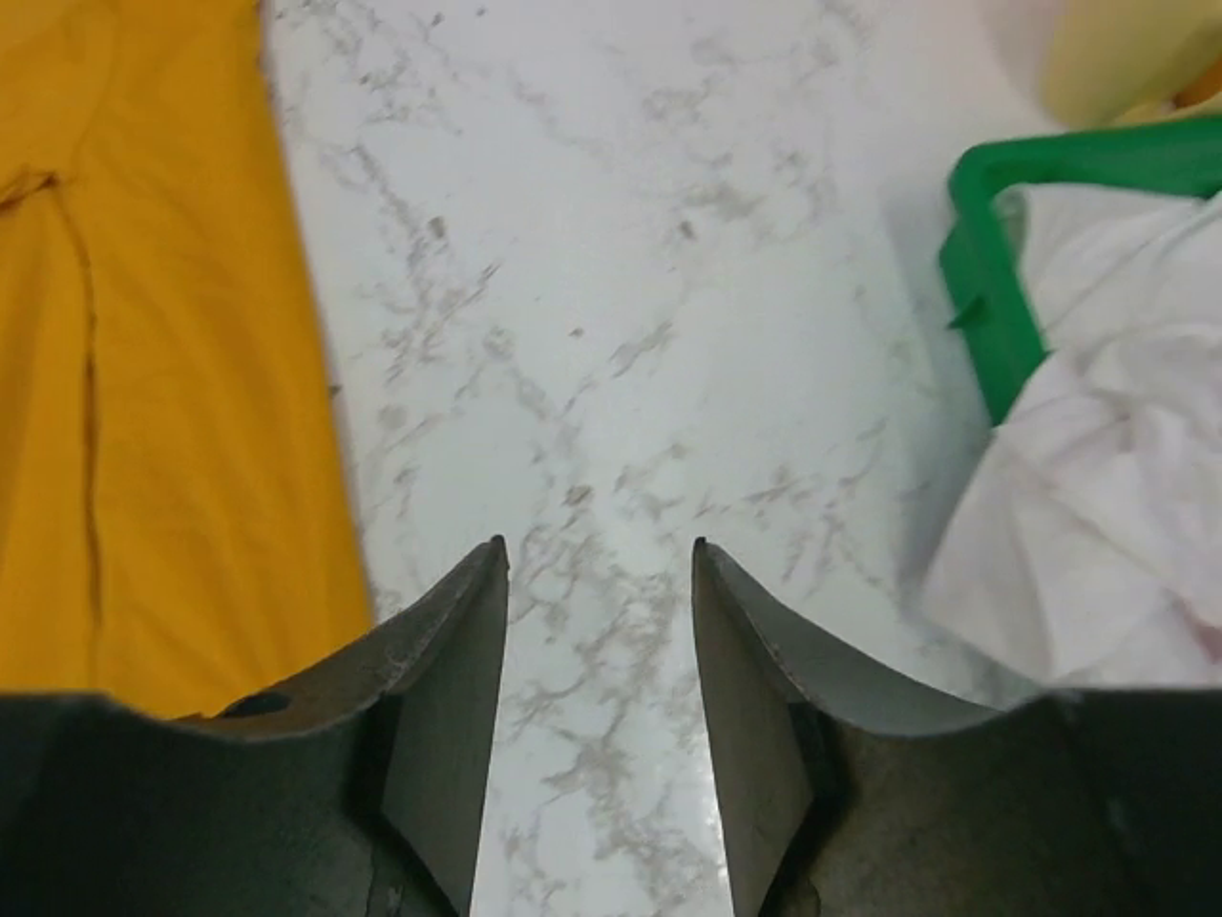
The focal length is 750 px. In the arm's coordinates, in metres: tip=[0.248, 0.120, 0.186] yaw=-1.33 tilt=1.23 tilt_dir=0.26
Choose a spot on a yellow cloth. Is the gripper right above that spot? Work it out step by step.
Yellow cloth: at (180, 562)
Where the gripper would land: (621, 656)
Offset right in the picture ≈ -0.191 m
Offset up in the picture ≈ 0.040 m
Picture right, in the arm's axes = (cos(yaw), sin(yaw)) = (cos(-1.33), sin(-1.33)) = (0.238, -0.971)
Picture up, in the arm's axes = (-sin(yaw), cos(yaw)) = (0.971, 0.238)
Move = offset right * picture right + offset up * picture up = -0.191 * (0.238, -0.971) + 0.040 * (0.971, 0.238) = (-0.007, 0.195) m
New position = tip + move = (0.248, 0.120) + (-0.007, 0.195) = (0.241, 0.315) m
Distance to move = sqrt((-0.007)^2 + 0.195^2) = 0.195 m
Lined up (within 0.02 m)? 0.195 >= 0.02, so no
